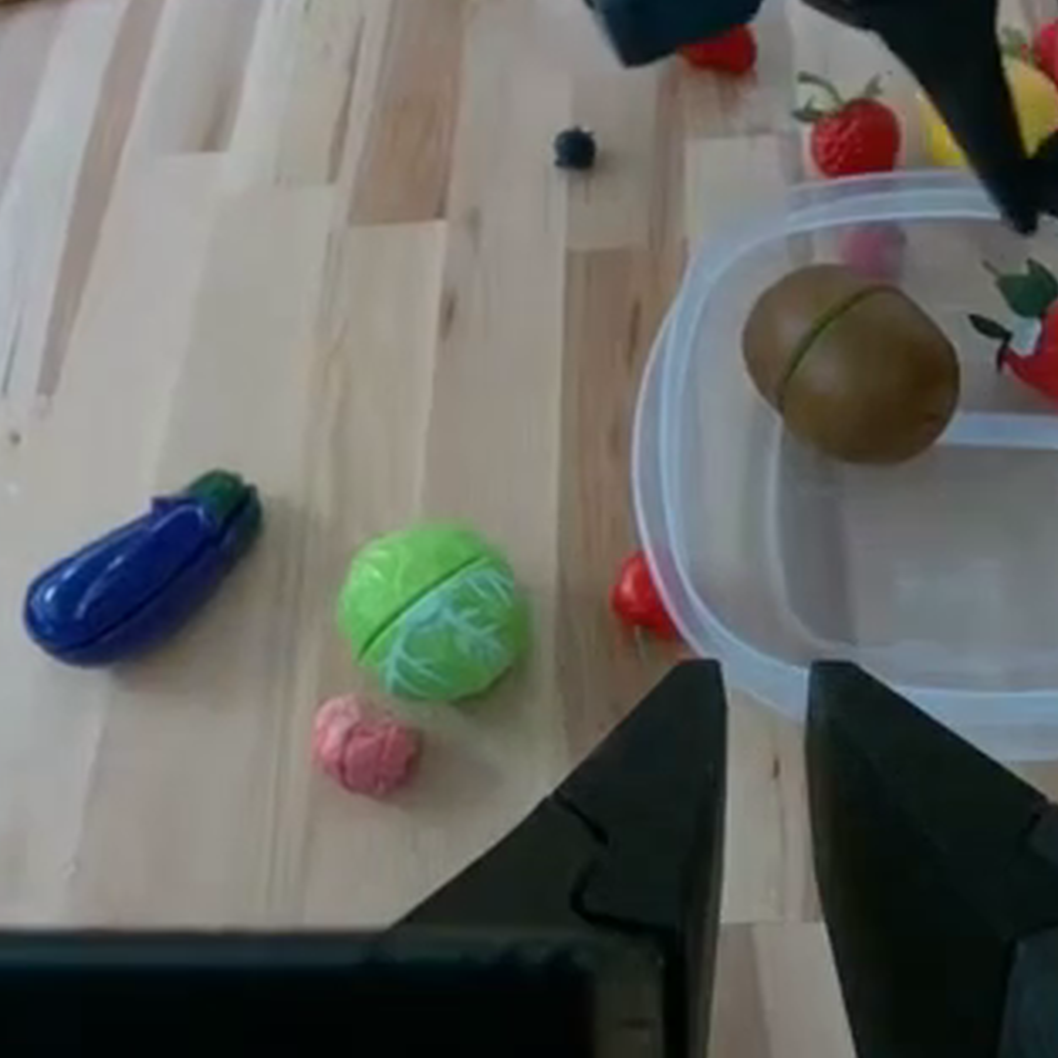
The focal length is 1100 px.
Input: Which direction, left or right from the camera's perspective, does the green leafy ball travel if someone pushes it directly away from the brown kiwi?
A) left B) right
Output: A) left
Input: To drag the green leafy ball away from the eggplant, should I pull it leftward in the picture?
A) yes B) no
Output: B) no
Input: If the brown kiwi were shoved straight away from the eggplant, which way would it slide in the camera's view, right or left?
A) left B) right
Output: B) right
